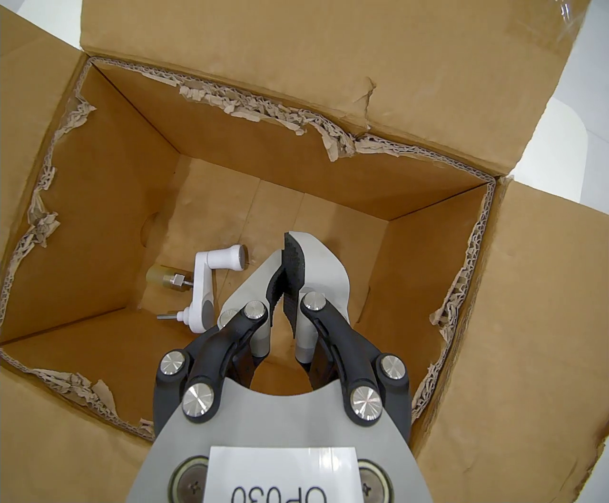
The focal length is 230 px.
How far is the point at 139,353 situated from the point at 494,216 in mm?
309

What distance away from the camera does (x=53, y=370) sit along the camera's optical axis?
152 millimetres

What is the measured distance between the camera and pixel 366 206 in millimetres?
264

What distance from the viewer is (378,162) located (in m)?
0.16

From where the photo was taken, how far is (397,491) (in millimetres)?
44

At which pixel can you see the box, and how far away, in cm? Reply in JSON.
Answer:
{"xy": [284, 156], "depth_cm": 21.1}

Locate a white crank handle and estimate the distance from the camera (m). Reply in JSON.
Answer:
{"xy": [203, 285], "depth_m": 0.270}

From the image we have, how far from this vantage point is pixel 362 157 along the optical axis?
6.42 inches

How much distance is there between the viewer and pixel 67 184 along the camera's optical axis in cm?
17.1

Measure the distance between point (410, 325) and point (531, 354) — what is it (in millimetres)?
75

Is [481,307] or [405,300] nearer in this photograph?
[481,307]

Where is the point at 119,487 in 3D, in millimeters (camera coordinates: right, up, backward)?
(-107, -152, -131)

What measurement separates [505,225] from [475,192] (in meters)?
0.03

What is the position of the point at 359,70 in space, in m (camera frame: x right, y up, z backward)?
(0.040, 0.102, -0.125)

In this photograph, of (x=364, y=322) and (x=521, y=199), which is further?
(x=364, y=322)

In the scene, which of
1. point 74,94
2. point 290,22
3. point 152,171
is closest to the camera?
point 290,22

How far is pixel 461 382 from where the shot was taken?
129mm

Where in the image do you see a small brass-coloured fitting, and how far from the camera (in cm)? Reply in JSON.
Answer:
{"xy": [166, 279], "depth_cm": 27.9}

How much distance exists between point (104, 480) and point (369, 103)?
0.28 metres

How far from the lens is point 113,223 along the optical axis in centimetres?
23.2
